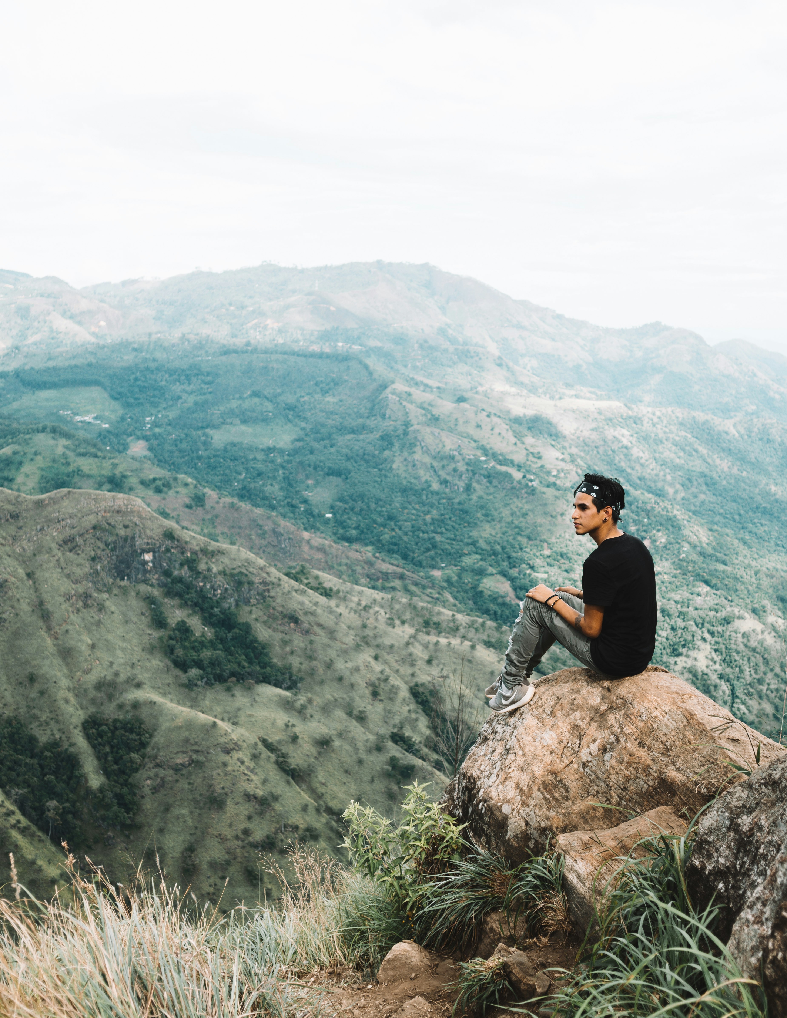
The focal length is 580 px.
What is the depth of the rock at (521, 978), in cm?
377.9
